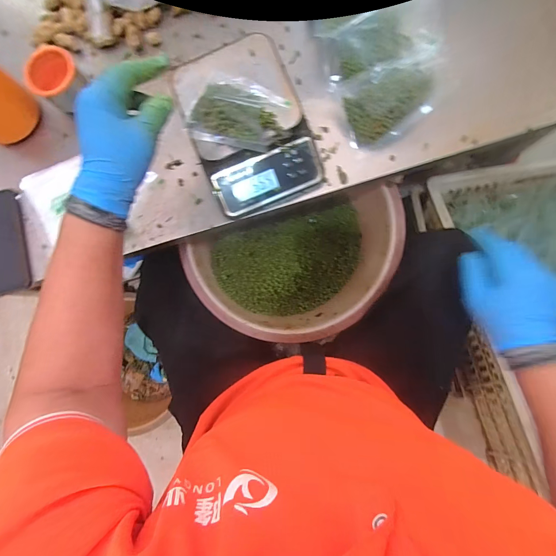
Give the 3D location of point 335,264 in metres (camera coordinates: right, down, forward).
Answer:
(0.116, -0.028, 0.623)

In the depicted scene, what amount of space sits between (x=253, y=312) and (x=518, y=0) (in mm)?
673

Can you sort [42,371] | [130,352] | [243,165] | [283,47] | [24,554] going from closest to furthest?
[24,554]
[42,371]
[243,165]
[283,47]
[130,352]

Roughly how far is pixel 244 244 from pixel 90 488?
42.4 cm

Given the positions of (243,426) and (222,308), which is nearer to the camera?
(243,426)

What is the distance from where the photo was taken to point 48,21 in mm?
496

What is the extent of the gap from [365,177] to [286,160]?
0.112m

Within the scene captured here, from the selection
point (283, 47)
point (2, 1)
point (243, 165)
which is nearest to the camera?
point (243, 165)

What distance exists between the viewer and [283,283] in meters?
0.560

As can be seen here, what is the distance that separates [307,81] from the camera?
0.461 metres

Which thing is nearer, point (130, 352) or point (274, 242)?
point (274, 242)

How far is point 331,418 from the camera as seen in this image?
28.7 centimetres

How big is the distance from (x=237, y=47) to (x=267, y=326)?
0.406 m

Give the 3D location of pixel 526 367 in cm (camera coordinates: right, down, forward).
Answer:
(24.3, 8.7, 30.4)

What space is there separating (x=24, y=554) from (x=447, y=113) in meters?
0.590

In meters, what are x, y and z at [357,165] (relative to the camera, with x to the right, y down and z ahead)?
(0.110, -0.156, 0.432)

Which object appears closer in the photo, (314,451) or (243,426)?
(314,451)

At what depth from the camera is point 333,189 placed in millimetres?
439

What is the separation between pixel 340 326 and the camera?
50.6 cm

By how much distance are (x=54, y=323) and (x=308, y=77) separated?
45.6 cm

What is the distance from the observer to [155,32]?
487 mm

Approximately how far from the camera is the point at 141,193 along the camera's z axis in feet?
1.498

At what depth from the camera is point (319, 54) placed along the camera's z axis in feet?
1.461
